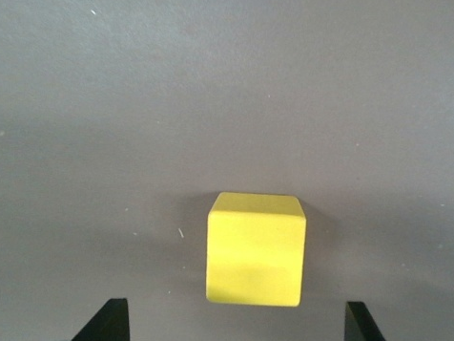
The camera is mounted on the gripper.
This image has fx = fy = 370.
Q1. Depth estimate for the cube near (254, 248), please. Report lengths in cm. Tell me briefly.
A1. Looking through the camera, the cube near (254, 248) is about 18.5 cm away.

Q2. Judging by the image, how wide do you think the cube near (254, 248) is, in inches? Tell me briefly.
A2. The real width of the cube near (254, 248) is roughly 1.9 in.

